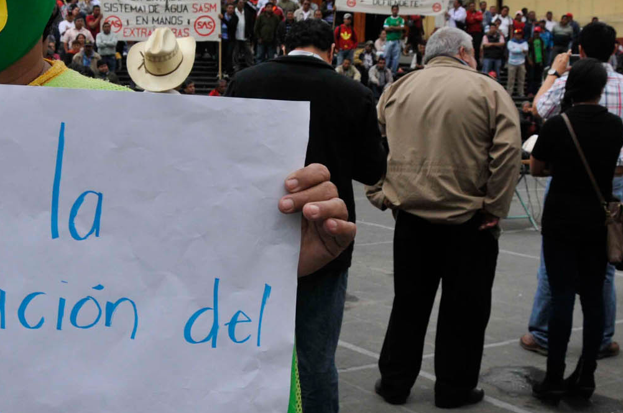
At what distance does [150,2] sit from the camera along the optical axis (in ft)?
52.5

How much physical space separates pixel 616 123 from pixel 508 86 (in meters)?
17.4

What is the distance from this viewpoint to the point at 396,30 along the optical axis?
64.9 ft

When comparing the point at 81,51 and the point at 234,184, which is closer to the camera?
the point at 234,184

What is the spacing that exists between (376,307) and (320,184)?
6.13 meters

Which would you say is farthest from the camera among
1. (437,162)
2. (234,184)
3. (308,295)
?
(437,162)

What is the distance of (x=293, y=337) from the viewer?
1.79 metres

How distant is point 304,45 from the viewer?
14.7 feet

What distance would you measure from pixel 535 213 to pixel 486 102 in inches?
311

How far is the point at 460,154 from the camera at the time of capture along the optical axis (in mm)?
5203

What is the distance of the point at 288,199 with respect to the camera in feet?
5.74

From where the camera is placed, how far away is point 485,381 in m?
6.02

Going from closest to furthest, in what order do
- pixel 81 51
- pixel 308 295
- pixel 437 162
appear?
pixel 308 295 < pixel 437 162 < pixel 81 51

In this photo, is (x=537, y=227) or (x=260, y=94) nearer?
(x=260, y=94)

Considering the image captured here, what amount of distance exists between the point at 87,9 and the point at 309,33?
16.7 meters

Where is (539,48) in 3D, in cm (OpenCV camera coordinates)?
(495, -347, 2233)

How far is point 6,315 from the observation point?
1.68 m

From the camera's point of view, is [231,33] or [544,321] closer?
[544,321]

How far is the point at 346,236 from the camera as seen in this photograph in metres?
1.75

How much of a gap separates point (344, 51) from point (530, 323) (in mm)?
15384

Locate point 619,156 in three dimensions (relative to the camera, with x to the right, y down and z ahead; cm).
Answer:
(190, -31, 641)

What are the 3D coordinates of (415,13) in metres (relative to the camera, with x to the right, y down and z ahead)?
(2.17, -4.08, 21.33)

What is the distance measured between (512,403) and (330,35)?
2365 millimetres
